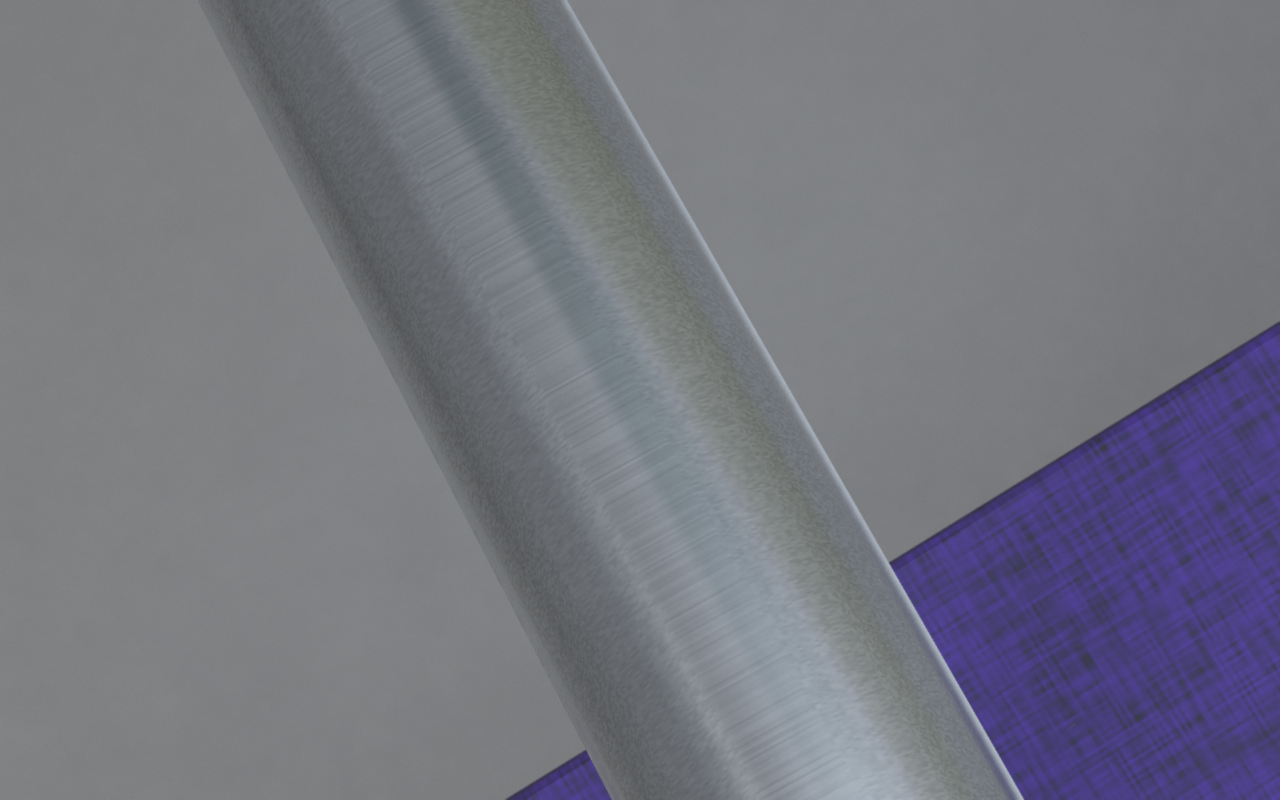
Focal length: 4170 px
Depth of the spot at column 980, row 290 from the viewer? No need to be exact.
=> 7 feet
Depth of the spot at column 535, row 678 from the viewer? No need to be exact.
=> 7 feet
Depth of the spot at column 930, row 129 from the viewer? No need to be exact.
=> 7 feet
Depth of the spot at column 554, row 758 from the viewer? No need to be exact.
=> 7 feet
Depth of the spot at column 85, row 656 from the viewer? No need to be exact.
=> 7 feet
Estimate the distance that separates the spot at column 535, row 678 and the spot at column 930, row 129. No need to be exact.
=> 1 foot
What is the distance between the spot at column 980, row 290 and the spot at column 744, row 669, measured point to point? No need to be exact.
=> 5 feet
